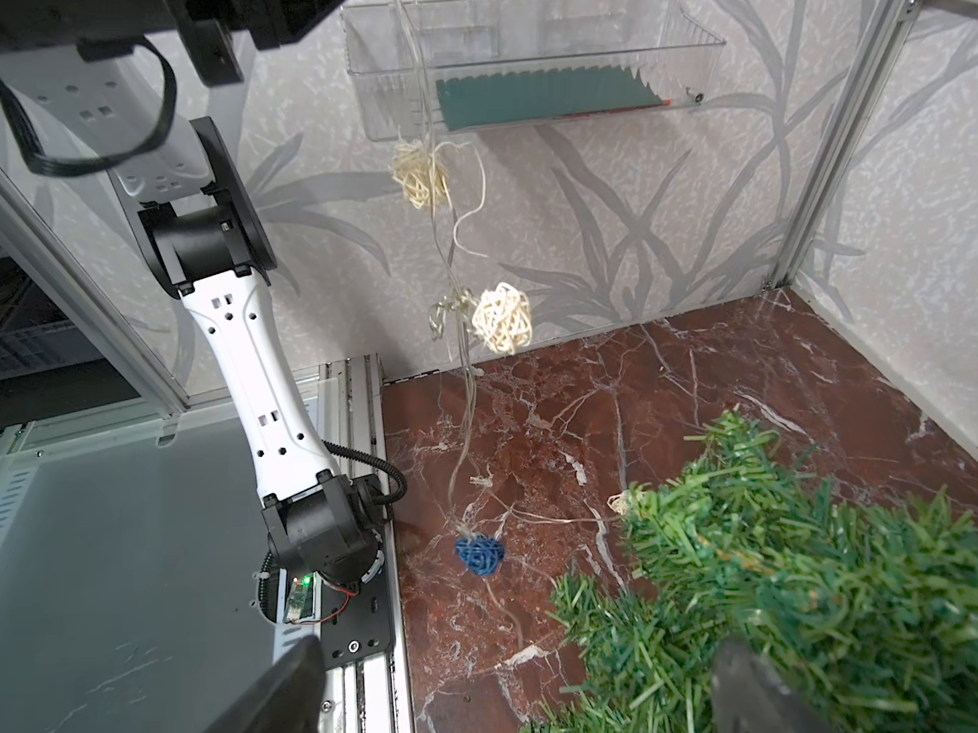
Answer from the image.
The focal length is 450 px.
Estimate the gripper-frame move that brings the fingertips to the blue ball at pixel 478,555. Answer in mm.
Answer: Left by 45mm; down by 288mm; forward by 317mm
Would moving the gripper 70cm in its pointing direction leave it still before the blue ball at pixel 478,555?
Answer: No
